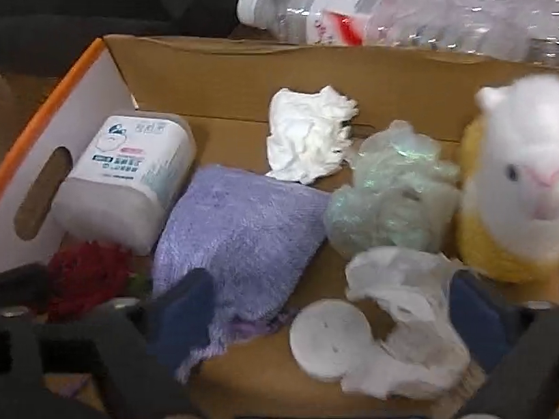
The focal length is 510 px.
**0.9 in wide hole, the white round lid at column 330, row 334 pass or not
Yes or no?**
No.

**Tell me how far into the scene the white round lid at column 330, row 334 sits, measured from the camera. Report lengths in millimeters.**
Around 232 mm.

